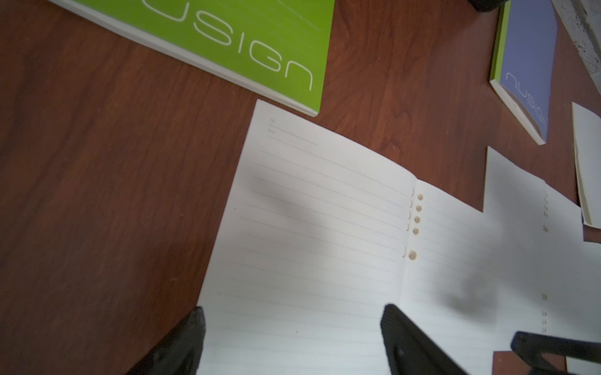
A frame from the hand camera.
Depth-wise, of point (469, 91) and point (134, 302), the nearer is point (134, 302).
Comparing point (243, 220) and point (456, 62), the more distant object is point (456, 62).
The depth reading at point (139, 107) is 11 cm.
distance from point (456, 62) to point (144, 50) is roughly 28 cm
